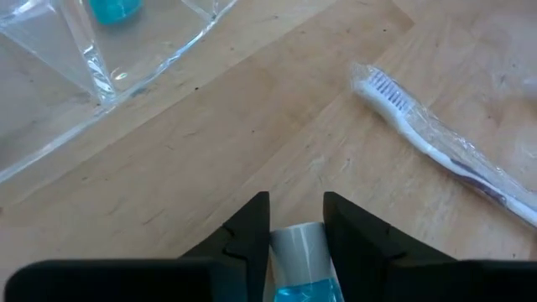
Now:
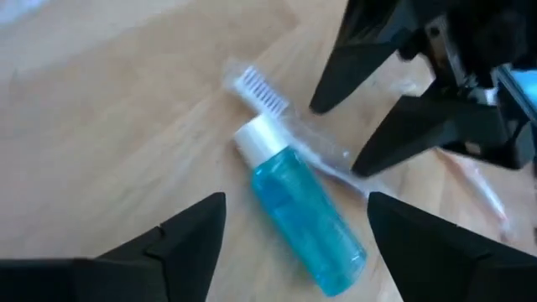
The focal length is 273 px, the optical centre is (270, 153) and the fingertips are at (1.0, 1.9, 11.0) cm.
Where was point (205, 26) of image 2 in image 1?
[327, 35]
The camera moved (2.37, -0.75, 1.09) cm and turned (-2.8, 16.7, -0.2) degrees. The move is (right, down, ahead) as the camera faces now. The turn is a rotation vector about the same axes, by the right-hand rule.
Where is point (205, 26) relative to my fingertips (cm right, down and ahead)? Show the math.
In image 1: (327, 35)
Lens distortion: small
Without the rotation = (327, 35) rotated by (2.8, -16.7, 0.2) degrees = (247, 21)
Parallax in x = 247 - 205 = 42 px
Pixels from centre = 247 - 270 = -23 px
Depth = (focal length * move right - pixels from centre * move ahead) / parallax = (273 * 2.37 - (-23) * 1.09) / 42 = (647.01 - (-25.07)) / 42 = 672.08 / 42 = 16.0 cm
Right of the camera = (x - centre x) * depth / focal length = (205 - 270) * 16.0 / 273 = -3.8 cm
Down from the camera = (y - centre y) * depth / focal length = (26 - 153) * 16.0 / 273 = -7.4 cm
Offset = (right, down, depth) - fingertips = (-3.8, -7.4, 16.0) - (1.0, 1.9, 11.0) = (-4.8, -9.3, 5.0) cm
Between the fingers? no
